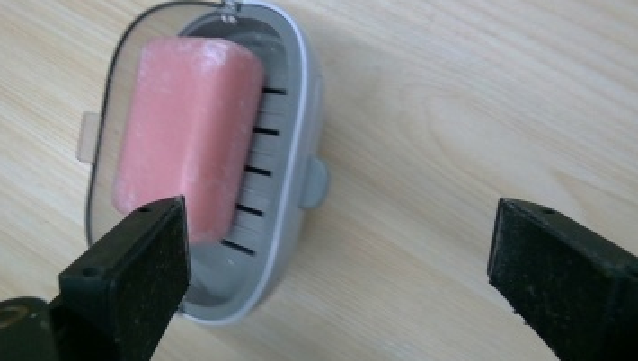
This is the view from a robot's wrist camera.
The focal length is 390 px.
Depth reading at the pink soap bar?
About 14.8cm.
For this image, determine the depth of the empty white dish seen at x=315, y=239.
I can't see the empty white dish here.
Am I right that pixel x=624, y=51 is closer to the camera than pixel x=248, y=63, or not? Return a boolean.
False
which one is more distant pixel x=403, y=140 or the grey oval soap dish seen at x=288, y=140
Pixel x=403, y=140.
